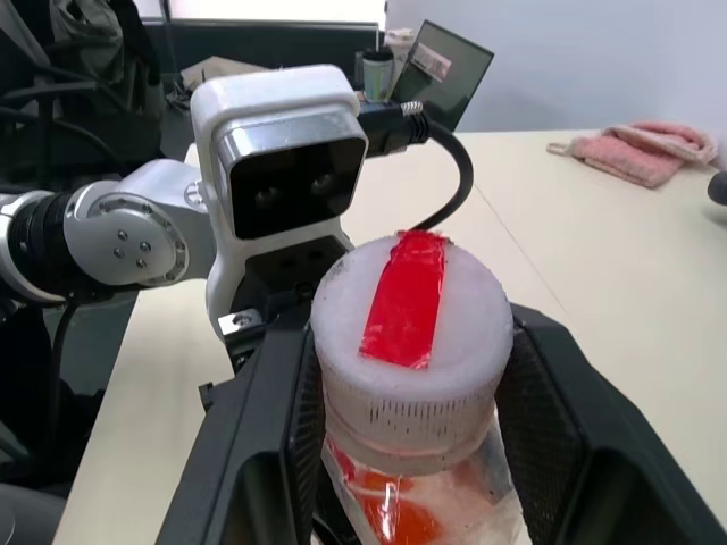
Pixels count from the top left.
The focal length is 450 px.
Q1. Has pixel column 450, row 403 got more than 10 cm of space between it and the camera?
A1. no

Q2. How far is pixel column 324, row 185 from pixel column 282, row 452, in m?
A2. 0.090 m

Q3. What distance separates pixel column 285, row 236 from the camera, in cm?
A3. 14.9 cm

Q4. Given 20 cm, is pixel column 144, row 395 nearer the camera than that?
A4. no

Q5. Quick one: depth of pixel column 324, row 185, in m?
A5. 0.133 m

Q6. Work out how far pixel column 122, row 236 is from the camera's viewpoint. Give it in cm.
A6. 22.8 cm

